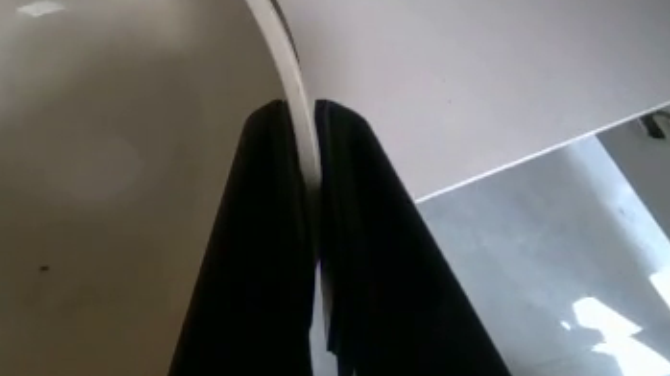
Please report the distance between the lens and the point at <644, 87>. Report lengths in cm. ~19.8 cm
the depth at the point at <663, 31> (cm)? ~19.4 cm
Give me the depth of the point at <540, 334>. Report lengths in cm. ~61.9 cm
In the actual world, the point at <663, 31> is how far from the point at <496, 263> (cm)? ~43.9 cm
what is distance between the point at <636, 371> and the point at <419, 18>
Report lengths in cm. ~53.2 cm
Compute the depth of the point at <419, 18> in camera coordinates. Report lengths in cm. ~19.6 cm
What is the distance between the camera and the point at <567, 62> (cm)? ~19.6 cm
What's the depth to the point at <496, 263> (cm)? ~61.5 cm
